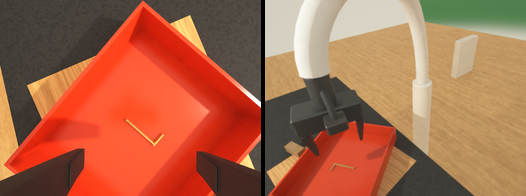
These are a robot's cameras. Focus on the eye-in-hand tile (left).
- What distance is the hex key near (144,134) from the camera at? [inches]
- 7.3 inches
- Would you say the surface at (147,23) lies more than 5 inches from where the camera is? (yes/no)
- yes
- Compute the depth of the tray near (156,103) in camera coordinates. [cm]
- 18.8 centimetres
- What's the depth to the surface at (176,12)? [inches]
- 7.5 inches
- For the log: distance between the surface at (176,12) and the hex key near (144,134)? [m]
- 0.207 metres
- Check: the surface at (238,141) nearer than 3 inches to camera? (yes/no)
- no
